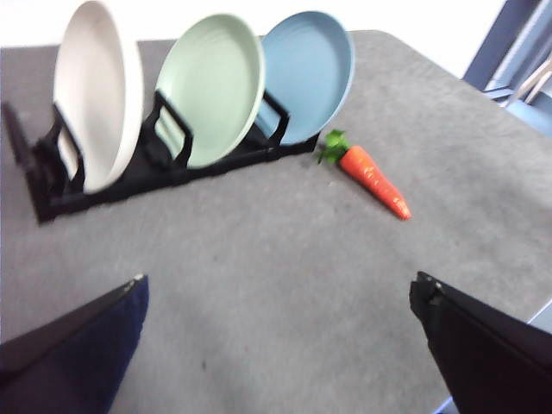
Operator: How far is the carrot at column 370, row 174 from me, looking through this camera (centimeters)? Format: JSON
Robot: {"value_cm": 59.0}
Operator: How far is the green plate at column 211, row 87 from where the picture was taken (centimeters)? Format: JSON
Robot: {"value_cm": 52.8}
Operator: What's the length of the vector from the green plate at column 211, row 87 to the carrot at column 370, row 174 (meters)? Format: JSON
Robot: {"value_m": 0.261}
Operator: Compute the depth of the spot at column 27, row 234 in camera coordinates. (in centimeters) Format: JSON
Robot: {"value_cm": 41.6}
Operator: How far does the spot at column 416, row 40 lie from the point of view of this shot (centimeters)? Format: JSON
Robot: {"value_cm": 131.8}
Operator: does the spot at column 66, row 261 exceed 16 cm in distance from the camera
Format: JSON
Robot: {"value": true}
